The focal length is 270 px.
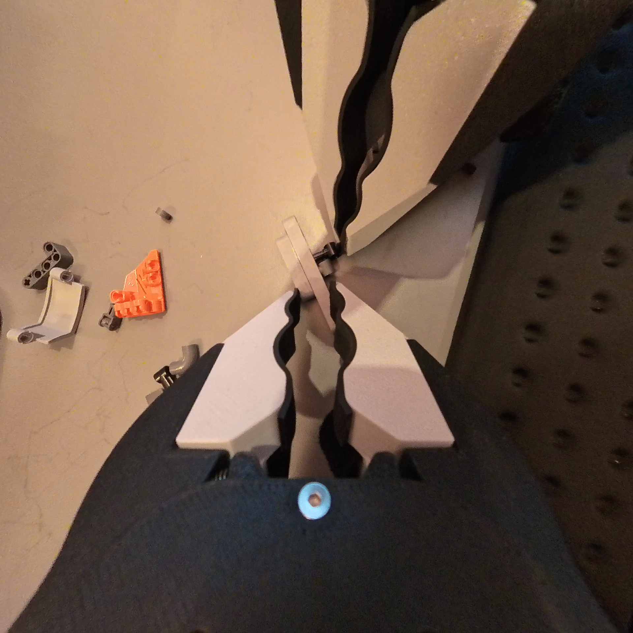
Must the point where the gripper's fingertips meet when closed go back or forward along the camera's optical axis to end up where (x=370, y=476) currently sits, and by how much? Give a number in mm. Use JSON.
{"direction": "back", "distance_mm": 96}

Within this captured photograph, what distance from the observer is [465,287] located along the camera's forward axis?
14.7cm

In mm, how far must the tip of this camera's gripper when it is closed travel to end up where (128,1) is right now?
228

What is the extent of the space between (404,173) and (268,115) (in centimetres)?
11.9

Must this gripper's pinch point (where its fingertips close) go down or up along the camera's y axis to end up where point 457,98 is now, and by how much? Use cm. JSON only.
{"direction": "up", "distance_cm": 4.2}

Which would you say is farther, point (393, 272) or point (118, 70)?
point (118, 70)

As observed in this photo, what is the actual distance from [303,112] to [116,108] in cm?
15.4

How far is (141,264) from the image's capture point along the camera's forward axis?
165 millimetres

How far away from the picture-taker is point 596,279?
0.122 meters

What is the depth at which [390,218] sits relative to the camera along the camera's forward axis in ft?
0.358

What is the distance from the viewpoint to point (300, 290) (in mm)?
152

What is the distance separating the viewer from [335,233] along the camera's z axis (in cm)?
14.5

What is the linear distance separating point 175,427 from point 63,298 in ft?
0.549

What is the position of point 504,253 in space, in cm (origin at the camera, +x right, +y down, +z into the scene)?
(9.3, -3.1, 13.2)

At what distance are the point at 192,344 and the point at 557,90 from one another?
196mm

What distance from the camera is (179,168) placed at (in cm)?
16.7

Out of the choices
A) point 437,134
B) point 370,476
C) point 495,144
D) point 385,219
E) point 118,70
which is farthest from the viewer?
point 118,70

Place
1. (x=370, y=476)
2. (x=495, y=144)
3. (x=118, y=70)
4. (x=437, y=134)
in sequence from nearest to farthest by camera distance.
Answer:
(x=370, y=476) < (x=437, y=134) < (x=495, y=144) < (x=118, y=70)

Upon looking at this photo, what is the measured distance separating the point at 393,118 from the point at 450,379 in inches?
3.21

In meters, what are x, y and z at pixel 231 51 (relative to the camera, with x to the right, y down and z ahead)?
(-0.053, -0.165, 0.166)

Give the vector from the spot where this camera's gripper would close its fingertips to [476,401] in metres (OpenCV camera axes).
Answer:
(0.044, 0.039, -0.079)

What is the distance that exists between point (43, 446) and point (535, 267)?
11.82 inches

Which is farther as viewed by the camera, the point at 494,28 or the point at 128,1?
the point at 128,1

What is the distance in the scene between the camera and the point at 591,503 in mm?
118

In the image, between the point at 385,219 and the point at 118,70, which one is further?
the point at 118,70

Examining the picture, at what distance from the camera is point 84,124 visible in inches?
6.86

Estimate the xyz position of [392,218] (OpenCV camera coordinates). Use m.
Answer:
(0.031, -0.040, 0.110)
